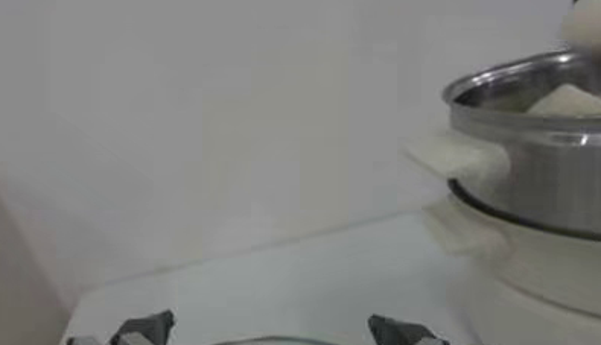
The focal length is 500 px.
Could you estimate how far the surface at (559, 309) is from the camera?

I'd say 13.8 inches.

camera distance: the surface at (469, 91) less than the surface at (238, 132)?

yep

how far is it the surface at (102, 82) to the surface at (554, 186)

Looks like 20.4 inches.

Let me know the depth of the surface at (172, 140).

Its depth is about 25.7 inches.

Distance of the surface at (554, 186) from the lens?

Close to 12.5 inches.

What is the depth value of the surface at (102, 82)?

I'd estimate 24.4 inches.

